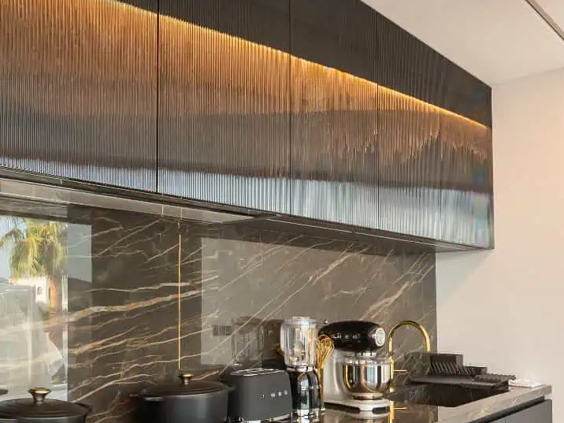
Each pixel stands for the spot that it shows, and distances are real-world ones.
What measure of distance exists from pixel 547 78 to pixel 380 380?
7.02 feet

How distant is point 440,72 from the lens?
3.37 metres

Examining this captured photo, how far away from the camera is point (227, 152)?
199cm

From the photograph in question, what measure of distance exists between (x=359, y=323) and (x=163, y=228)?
927 millimetres

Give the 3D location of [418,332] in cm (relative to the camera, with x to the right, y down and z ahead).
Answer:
(78, 71, 365)

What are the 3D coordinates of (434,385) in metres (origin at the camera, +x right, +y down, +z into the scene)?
(0.78, 0.91, 3.22)

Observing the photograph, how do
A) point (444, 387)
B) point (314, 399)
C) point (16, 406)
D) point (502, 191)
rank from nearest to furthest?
1. point (16, 406)
2. point (314, 399)
3. point (444, 387)
4. point (502, 191)

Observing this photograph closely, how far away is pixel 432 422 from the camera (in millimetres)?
2238

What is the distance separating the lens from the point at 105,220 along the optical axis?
6.61 feet

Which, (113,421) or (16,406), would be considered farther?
(113,421)

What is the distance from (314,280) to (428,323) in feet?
4.11

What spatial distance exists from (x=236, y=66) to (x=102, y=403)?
114 cm

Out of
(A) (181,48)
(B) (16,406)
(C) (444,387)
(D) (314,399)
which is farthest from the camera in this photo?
(C) (444,387)

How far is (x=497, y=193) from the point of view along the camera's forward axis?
3.80 meters

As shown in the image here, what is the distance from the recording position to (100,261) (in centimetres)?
198

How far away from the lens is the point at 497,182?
12.5 feet

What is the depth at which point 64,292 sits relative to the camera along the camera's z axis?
1862 millimetres

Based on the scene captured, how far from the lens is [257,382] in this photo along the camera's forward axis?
2.08 meters

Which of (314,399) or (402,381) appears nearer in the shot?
(314,399)

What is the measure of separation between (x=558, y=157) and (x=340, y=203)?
5.74ft

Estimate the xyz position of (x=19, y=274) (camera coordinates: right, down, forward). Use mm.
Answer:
(-753, 185, 1760)

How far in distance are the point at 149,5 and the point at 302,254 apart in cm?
133

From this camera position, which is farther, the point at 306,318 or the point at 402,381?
the point at 402,381
